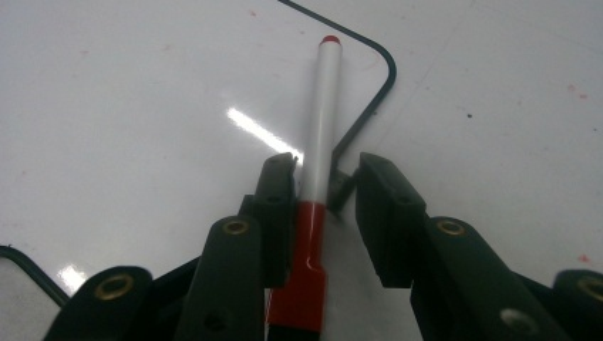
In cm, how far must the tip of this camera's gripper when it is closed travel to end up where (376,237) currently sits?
3.5

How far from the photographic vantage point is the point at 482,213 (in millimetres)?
119

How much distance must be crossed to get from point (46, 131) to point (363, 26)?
15.4cm

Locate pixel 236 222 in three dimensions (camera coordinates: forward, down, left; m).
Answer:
(0.071, 0.012, 0.015)

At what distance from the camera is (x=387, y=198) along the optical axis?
0.076 meters

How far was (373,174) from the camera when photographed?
0.086 m

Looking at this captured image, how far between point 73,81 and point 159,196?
0.241ft

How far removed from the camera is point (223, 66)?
144 mm

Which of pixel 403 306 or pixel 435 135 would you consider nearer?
pixel 403 306

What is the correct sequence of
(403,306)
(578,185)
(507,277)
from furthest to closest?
1. (578,185)
2. (403,306)
3. (507,277)

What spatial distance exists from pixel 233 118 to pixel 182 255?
5.9 centimetres

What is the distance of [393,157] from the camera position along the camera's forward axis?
0.129 m

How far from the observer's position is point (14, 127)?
0.128 metres

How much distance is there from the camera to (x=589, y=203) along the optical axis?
12.2 centimetres

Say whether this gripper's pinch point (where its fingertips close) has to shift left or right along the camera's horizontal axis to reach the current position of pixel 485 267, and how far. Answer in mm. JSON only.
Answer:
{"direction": "right", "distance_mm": 25}

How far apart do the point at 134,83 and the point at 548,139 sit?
185mm

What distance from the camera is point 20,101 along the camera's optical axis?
13.3 cm

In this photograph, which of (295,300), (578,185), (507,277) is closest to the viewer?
(507,277)

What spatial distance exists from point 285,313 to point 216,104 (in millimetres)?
91

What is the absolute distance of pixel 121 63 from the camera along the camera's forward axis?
0.143 metres

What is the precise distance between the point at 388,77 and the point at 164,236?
117 mm

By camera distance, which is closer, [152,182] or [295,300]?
[295,300]

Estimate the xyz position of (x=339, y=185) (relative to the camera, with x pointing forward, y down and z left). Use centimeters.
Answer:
(12.0, 0.6, -1.5)

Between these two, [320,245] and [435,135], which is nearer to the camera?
[320,245]

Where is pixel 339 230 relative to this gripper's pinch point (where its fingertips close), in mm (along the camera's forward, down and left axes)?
(3, 16, -5)

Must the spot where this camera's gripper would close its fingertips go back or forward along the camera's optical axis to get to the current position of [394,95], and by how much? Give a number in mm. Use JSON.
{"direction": "forward", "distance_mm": 30}

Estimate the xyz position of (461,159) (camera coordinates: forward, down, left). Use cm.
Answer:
(12.9, -0.4, -6.7)
